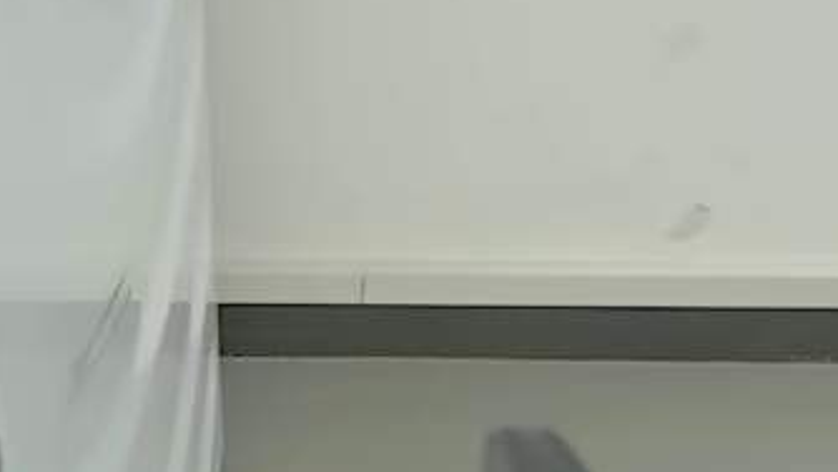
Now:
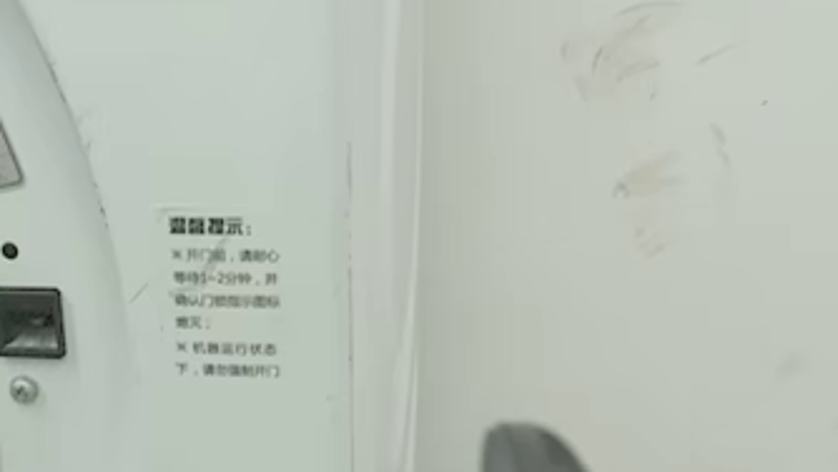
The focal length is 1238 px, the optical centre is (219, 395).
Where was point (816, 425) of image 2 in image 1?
[707, 114]
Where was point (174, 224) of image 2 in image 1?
out of view
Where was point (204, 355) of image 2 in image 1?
out of view
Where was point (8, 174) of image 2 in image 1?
out of view
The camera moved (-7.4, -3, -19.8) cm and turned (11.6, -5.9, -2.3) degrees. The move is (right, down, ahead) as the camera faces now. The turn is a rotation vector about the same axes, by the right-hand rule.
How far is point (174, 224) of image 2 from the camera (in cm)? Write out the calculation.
Same point in image 1: out of view, so can't triangulate
Depth ≈ 33.1 cm
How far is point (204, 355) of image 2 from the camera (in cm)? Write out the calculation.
Same point in image 1: out of view, so can't triangulate
Depth ≈ 34.5 cm
